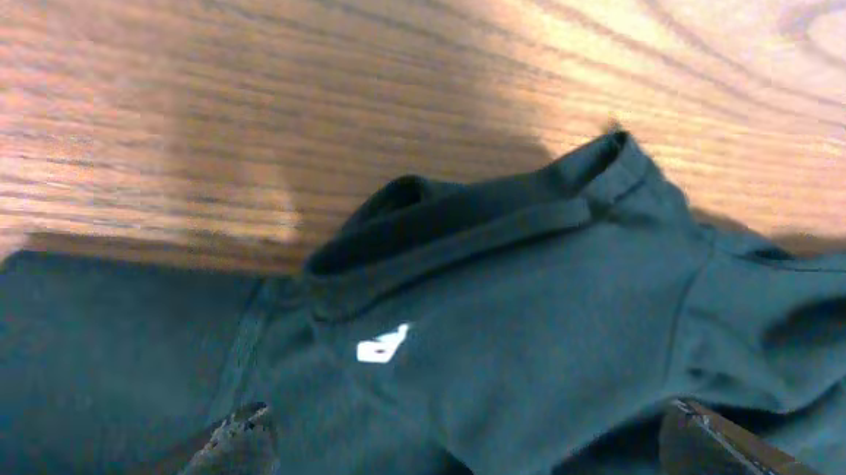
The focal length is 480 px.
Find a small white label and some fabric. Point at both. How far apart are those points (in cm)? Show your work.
Small white label: pixel (383, 345), depth ~ 15.6 cm
Fabric: pixel (468, 418), depth ~ 16.4 cm
Offset in the image plane ~ 3.9 cm
Depth offset = 16.4 - 15.6 = 0.8 cm
Distance = sqrt(offset in the image plane**2 + depth offset**2) = sqrt(3.9**2 + 0.8**2) = 4.0 cm
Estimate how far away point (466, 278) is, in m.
0.160
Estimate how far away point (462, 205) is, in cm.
16.5
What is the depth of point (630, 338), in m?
0.187
